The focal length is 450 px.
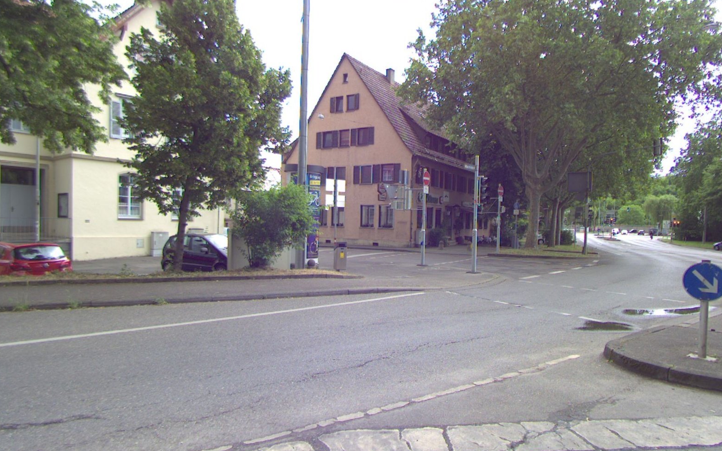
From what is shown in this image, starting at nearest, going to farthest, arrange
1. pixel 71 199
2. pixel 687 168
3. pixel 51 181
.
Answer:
1. pixel 71 199
2. pixel 51 181
3. pixel 687 168

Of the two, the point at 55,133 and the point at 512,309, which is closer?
the point at 512,309

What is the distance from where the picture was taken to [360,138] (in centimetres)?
3577

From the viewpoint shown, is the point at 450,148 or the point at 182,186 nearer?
the point at 182,186

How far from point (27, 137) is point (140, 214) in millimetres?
5858

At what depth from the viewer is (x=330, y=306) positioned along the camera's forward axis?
8.35 meters

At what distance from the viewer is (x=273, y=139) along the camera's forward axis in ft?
38.8

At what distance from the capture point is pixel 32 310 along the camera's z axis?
712 cm

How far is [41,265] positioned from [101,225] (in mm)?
9518

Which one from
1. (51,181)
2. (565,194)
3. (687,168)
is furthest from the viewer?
(687,168)

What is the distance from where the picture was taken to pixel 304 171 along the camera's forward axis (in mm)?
18312

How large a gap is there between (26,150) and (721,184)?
74617 millimetres

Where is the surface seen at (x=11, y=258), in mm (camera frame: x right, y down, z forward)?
(-9299, 836, 12045)

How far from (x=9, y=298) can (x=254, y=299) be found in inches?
154

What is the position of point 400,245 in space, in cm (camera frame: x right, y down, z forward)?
(262, 131, 3045)

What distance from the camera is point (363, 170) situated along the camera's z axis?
1375 inches

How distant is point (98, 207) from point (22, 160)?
12.7 ft

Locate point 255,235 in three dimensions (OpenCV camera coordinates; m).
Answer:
(-2.85, 0.25, 12.20)

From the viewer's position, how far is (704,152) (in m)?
72.4

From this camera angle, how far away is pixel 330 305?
336 inches

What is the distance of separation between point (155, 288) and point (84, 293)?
1.21 m

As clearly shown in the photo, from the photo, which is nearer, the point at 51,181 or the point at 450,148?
the point at 51,181

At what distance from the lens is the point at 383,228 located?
33741 millimetres
